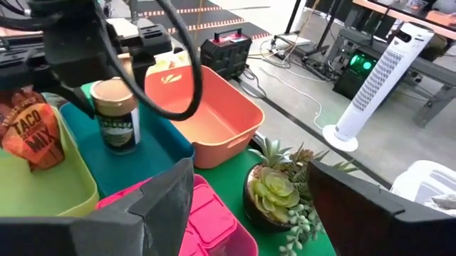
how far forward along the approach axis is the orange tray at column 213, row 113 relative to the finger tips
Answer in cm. 38.0 cm from the fingertips.
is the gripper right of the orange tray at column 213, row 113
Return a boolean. True
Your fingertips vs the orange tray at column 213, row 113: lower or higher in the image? In the image, the fingertips appear lower than the orange tray at column 213, row 113.
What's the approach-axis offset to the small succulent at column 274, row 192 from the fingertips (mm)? About 152 mm, forward only.
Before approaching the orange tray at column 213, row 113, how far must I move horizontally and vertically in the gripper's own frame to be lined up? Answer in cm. The sideways and vertical offset from the gripper's axis to the orange tray at column 213, row 113 is 5.0 cm to the left and 8.7 cm down.
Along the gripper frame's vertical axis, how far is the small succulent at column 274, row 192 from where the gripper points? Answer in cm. The TCP, moving up or down in the gripper's frame to center on the small succulent at column 274, row 192, needs to go 12.3 cm down.
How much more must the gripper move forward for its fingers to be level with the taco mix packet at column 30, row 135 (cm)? It's 18.1 cm.
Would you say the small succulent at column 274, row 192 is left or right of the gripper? Right for the small succulent at column 274, row 192.
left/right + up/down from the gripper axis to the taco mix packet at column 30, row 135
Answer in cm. Go 27.4 cm to the left and 5.7 cm down.
